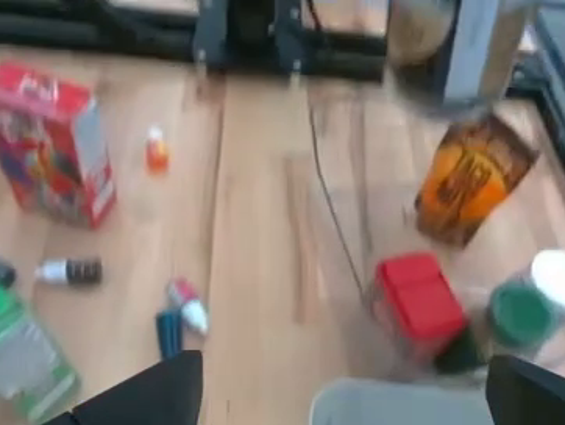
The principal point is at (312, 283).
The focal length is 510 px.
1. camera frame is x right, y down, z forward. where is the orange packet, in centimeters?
(14.8, -10.7, 42.4)
